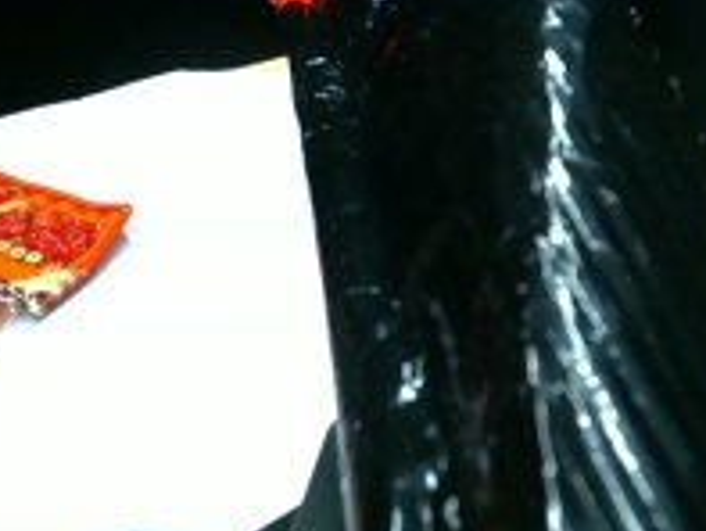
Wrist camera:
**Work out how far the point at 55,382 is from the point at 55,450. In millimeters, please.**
42 millimetres.

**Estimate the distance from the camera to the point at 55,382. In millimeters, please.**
417 millimetres.

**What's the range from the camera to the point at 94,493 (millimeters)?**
368 millimetres.

